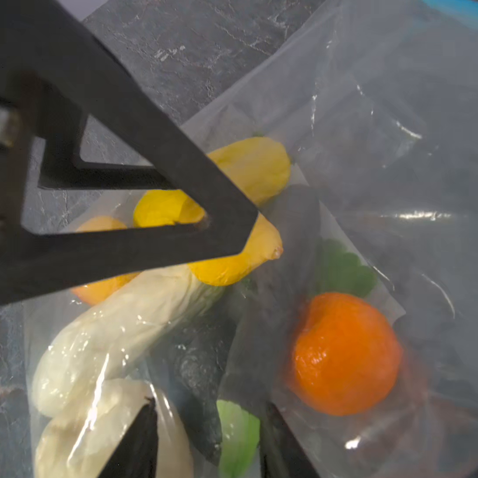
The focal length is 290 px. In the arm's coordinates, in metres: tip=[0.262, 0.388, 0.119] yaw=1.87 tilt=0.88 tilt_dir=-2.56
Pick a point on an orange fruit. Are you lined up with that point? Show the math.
Orange fruit: pixel (347, 351)
Going straight down, the gripper lands at: (257, 396)
Error right in the picture ≈ 0.050 m
Error up in the picture ≈ 0.021 m
Picture right, in the arm's axes = (cos(yaw), sin(yaw)) = (cos(1.87), sin(1.87)) = (-0.295, 0.956)
Picture up, in the arm's axes = (-sin(yaw), cos(yaw)) = (-0.956, -0.295)
Move = error right · picture right + error up · picture up = 0.050 · (-0.295, 0.956) + 0.021 · (-0.956, -0.295) = (-0.035, 0.042) m
Target = tip + move = (0.262, 0.388) + (-0.035, 0.042) = (0.227, 0.430) m
Length of the move = √((-0.035)² + 0.042²) = 0.055 m
Lined up (within 0.02 m)? 0.055 ≥ 0.02, so no
